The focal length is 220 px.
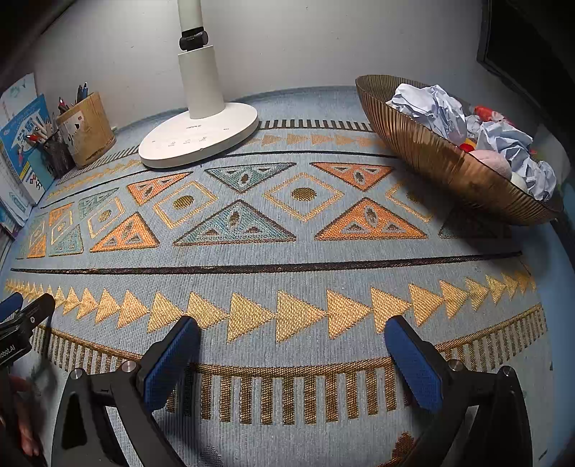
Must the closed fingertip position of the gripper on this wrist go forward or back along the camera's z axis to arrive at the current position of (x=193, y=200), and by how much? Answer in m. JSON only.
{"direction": "forward", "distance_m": 0.039}

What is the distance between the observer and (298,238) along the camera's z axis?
14.5 cm

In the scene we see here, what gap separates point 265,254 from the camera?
0.14 m

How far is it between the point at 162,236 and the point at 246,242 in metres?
0.07

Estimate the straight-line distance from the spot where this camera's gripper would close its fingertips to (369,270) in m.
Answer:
0.06

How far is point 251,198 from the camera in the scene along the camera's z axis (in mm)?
166

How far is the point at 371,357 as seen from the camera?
0.10 metres

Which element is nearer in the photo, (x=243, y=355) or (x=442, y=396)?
(x=442, y=396)

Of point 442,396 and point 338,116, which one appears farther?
point 338,116

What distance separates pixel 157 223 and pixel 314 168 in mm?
143

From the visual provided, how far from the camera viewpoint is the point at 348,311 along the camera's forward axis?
0.12 m

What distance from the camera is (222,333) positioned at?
111 millimetres

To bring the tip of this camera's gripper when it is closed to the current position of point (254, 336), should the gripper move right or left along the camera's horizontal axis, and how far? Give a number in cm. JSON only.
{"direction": "left", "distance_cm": 2.0}

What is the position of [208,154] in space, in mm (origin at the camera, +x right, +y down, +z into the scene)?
(-81, -100, 194)

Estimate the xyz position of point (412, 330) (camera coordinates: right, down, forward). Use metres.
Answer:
(0.055, 0.034, 0.085)

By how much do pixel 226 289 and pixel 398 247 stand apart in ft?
0.38

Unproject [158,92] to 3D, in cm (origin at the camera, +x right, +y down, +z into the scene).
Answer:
(-22.1, -27.2, 24.7)

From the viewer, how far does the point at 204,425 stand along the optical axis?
8.2cm

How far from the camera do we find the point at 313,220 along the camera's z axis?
0.15 m

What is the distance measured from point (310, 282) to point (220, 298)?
5.3cm

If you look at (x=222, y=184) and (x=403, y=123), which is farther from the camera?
(x=222, y=184)

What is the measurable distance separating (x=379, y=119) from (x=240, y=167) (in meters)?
0.13

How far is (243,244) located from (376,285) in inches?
3.46

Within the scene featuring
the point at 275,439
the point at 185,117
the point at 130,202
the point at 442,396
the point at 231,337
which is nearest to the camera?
the point at 442,396

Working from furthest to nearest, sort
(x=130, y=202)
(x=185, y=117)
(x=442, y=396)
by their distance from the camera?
(x=185, y=117), (x=130, y=202), (x=442, y=396)

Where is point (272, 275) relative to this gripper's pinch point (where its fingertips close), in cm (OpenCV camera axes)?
(-1.1, -2.4, 0.1)

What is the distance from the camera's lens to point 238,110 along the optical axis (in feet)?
0.79
